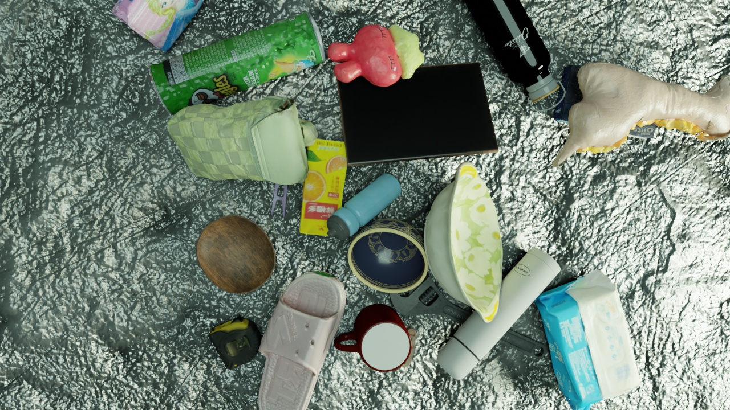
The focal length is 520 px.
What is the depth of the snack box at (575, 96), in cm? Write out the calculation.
Edges: (555, 105), (655, 125)
Actual size across the view ≈ 15.2 cm
Apparent size = √((655 − 555)² + (125 − 105)²) = 102 px
Distance = focal length × actual size / apparent size = 520 × 15.2 / 102 = 77.5 cm
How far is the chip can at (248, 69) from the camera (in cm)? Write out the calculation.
Edges: (156, 91), (320, 35)
Actual size across the view ≈ 23.0 cm
Apparent size = √((320 − 156)² + (91 − 35)²) = 173 px
Distance = focal length × actual size / apparent size = 520 × 23.0 / 173 = 69.1 cm
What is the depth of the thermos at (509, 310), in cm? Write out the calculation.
Edges: (550, 256), (445, 371)
Actual size across the view ≈ 22.8 cm
Apparent size = √((550 − 445)² + (371 − 256)²) = 156 px
Distance = focal length × actual size / apparent size = 520 × 22.8 / 156 = 76.0 cm
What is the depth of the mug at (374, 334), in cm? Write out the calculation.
Edges: (357, 314), (409, 362)
Actual size across the view ≈ 10.1 cm
Apparent size = √((409 − 357)² + (362 − 314)²) = 71 px
Distance = focal length × actual size / apparent size = 520 × 10.1 / 71 = 74.0 cm
